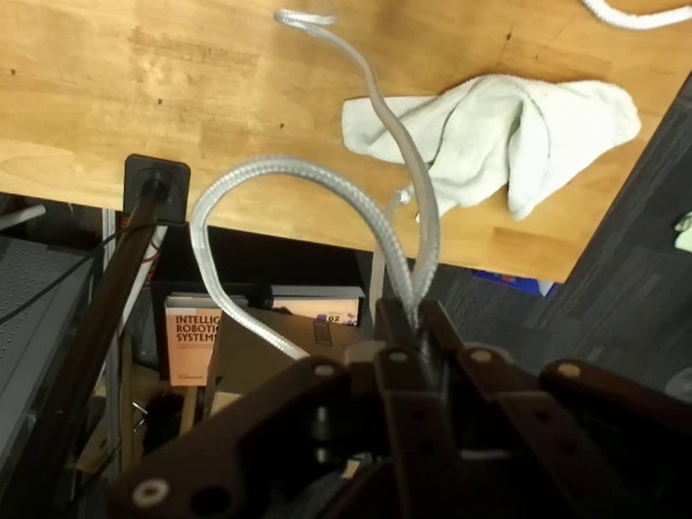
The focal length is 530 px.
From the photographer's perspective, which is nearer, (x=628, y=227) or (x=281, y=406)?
(x=281, y=406)

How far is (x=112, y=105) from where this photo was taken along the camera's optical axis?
0.581 metres

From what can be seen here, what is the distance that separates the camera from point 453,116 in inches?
23.97

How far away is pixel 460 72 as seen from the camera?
2.005ft

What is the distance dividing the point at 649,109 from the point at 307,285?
29.78 inches

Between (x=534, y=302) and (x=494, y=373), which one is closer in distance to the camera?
(x=494, y=373)

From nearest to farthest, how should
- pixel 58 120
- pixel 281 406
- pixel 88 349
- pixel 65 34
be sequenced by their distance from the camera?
pixel 281 406, pixel 88 349, pixel 65 34, pixel 58 120

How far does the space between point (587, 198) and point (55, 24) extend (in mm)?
671

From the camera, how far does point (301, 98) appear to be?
1.977 ft

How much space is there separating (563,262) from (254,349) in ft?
1.993

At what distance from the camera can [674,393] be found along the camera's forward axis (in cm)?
252.0

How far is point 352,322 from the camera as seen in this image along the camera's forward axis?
4.155 ft

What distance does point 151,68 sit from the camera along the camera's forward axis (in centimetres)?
56.4

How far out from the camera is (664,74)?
64.8 cm

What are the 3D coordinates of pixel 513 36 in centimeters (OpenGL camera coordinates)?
(18.4, 24.6, -59.8)

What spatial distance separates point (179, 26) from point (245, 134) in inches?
5.25

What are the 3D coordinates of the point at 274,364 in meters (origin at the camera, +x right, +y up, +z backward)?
(-0.145, -0.212, -1.061)

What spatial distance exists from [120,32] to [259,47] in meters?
0.145

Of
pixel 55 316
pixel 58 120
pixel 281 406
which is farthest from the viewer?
pixel 55 316

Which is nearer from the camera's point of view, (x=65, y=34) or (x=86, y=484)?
(x=65, y=34)

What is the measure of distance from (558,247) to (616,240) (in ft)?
4.534

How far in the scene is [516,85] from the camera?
0.585m

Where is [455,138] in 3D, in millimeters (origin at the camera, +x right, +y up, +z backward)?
(125, 139, -616)
